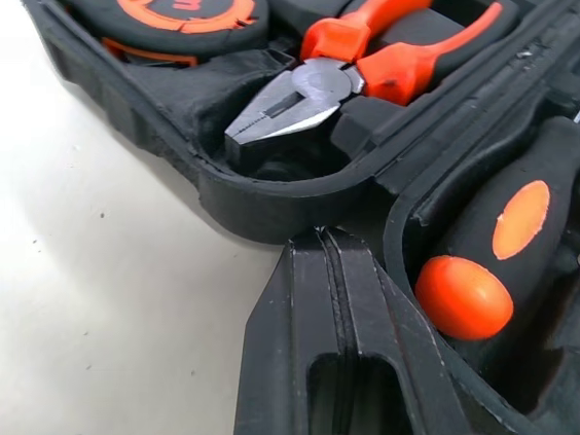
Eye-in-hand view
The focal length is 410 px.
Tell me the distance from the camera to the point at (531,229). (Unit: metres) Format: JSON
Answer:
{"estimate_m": 0.099}
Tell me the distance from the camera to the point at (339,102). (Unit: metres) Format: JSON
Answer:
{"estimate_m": 0.117}
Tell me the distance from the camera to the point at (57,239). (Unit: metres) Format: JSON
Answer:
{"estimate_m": 0.110}
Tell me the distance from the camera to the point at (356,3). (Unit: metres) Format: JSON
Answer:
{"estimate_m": 0.142}
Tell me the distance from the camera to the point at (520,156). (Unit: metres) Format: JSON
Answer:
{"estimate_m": 0.117}
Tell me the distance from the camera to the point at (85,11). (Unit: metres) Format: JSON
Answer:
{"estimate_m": 0.120}
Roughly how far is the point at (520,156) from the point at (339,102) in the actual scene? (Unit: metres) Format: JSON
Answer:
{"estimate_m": 0.055}
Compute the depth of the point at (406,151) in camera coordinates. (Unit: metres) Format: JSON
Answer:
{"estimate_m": 0.105}
